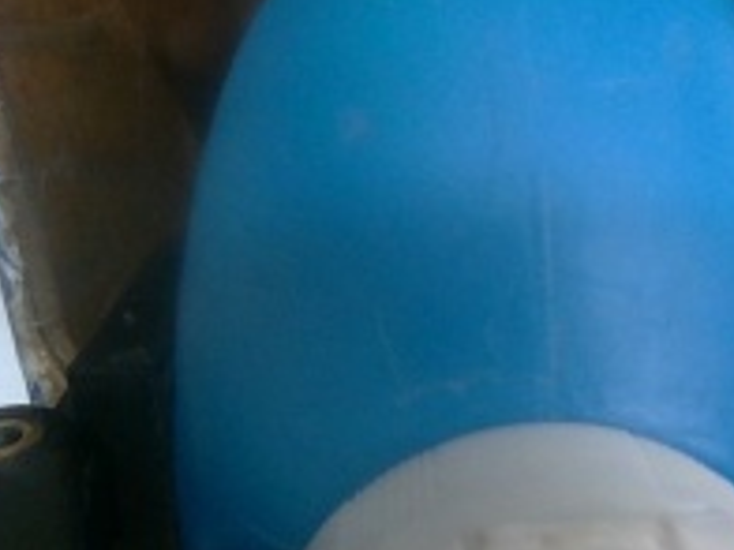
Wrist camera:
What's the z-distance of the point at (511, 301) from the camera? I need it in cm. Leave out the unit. 6.5
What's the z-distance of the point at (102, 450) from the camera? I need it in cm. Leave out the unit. 7.5
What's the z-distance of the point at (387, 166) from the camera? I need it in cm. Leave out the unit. 6.8
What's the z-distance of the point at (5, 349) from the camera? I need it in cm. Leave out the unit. 27.0
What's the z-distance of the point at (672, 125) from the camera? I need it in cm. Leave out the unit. 6.9
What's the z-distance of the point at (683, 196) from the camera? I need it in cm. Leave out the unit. 6.8
